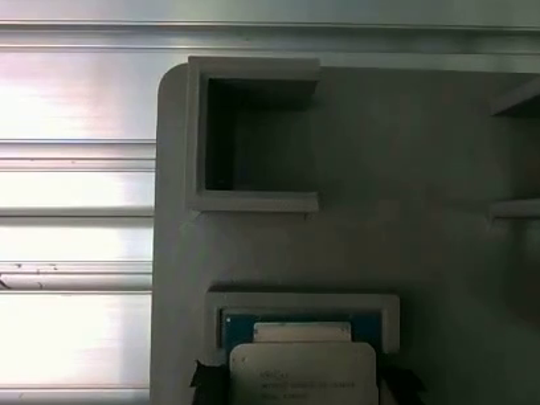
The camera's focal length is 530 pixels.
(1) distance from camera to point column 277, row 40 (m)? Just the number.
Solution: 0.175
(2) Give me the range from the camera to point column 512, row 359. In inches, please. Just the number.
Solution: 6.6
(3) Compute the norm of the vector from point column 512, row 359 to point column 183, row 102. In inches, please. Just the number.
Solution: 5.3
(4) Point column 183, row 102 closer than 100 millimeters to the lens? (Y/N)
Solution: N
